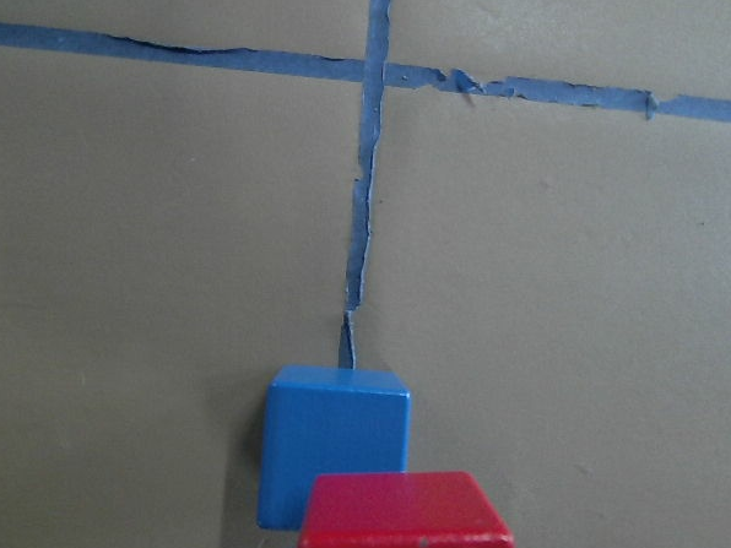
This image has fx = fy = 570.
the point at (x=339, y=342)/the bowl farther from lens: Bowl not found
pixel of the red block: (x=406, y=517)
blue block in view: Yes
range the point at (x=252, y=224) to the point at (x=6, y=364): 11.7 cm
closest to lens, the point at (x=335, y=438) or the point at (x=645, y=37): The point at (x=335, y=438)
